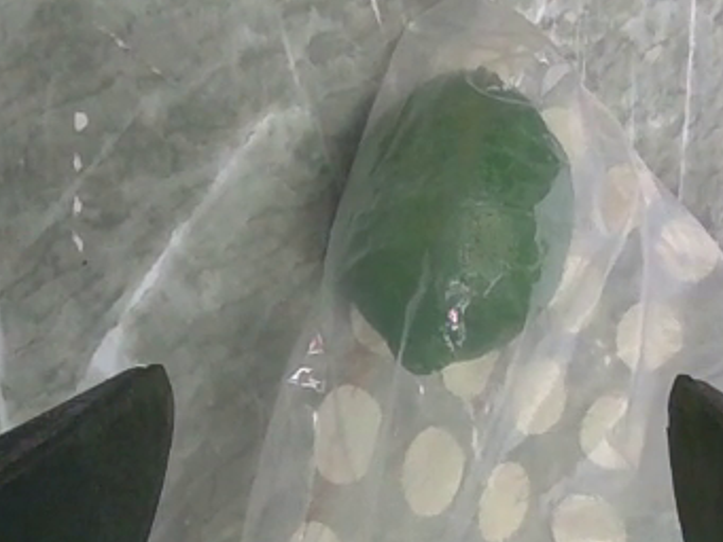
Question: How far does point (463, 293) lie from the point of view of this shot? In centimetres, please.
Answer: ~24.7 centimetres

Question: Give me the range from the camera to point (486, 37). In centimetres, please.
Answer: ~31.6 centimetres

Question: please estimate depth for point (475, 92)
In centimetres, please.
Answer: ~25.6 centimetres

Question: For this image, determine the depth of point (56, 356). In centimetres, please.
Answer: ~22.8 centimetres

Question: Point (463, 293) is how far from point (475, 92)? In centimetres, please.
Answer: ~5.7 centimetres

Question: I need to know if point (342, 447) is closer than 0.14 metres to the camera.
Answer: No

